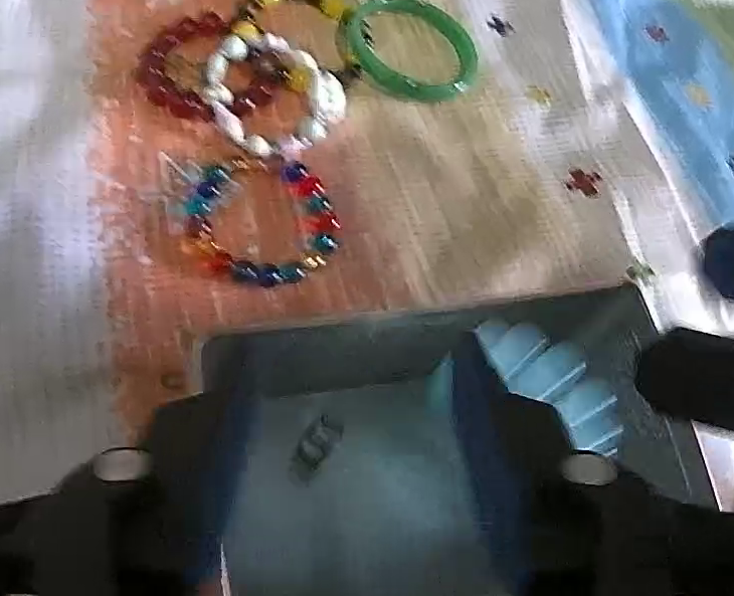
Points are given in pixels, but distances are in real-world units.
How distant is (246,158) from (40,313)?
0.112 metres

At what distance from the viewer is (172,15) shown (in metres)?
0.287

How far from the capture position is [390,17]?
32.0cm

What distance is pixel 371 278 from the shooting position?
0.251 metres

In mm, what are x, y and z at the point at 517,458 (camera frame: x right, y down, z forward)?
(20, 22, 80)

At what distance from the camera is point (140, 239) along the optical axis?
0.234m

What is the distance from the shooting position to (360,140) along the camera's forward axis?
0.281m

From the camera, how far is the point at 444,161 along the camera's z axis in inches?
11.29

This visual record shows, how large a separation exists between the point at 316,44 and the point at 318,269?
5.18 inches

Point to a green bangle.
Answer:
(408,46)

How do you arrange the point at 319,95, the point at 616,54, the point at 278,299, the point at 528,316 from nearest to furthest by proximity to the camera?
the point at 528,316
the point at 278,299
the point at 319,95
the point at 616,54

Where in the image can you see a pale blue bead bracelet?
[556, 373]

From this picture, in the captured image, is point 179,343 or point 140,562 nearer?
point 140,562

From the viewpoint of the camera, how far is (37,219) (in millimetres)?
223

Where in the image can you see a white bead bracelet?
(279, 97)

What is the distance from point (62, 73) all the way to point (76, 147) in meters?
0.048

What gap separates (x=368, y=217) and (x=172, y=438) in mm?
185

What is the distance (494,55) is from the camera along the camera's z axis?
0.325m

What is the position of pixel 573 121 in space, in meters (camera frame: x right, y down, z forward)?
(0.114, -0.094, 0.315)

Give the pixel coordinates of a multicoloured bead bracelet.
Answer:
(264, 223)

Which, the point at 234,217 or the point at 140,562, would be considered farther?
the point at 234,217

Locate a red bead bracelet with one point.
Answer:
(194, 67)
